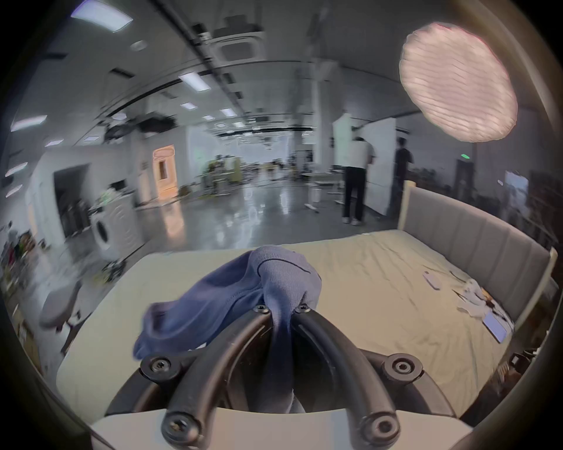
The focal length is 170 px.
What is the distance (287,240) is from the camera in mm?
2211

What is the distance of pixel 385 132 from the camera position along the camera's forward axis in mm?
2199

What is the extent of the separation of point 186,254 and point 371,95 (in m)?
7.554

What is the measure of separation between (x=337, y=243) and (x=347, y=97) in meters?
6.364

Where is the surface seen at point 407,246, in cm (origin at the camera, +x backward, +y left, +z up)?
(-88.2, -81.5, -13.5)

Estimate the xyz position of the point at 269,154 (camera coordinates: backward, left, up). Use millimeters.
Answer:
(-6543, 523, 2986)

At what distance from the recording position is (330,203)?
3745 millimetres

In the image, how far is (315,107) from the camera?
16.156ft

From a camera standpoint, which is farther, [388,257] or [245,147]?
[245,147]

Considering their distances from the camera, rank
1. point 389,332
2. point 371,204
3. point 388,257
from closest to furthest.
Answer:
point 389,332 < point 388,257 < point 371,204

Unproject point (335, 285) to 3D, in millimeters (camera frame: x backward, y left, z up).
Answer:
(-680, -234, -263)

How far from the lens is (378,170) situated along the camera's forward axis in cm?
266.4

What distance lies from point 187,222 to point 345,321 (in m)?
3.602

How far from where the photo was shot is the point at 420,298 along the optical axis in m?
0.504

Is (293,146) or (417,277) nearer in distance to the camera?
(417,277)

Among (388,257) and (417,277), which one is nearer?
(417,277)

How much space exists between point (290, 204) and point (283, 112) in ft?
15.429

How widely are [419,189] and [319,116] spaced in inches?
213.48

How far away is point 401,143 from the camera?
316.3 centimetres

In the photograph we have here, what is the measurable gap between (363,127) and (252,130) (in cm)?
485.9

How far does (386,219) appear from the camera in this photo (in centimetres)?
258.8

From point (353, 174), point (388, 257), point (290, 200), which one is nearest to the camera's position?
point (388, 257)

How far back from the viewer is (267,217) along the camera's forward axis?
3139 millimetres
